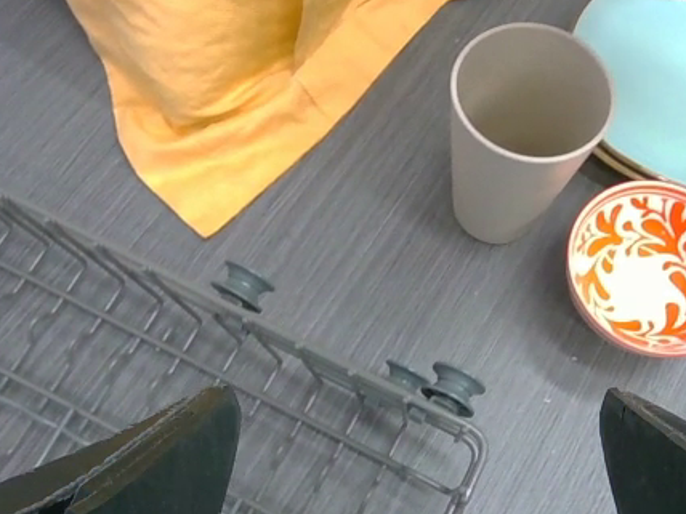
Prompt: Please work out how wide the beige cup at 532,98 is.
Response: Approx. 8.0 cm.

Prompt: At what distance from the camera does the beige cup at 532,98 appear?
Response: Approx. 38.0 cm.

Prompt: The beige cup at 532,98, length end to end?
Response: Approx. 11.6 cm.

